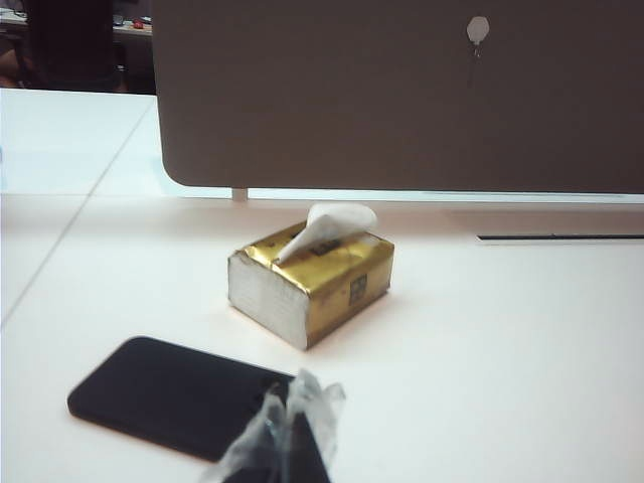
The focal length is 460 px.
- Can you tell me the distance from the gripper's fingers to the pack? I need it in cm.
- Distance is 28.0 cm.
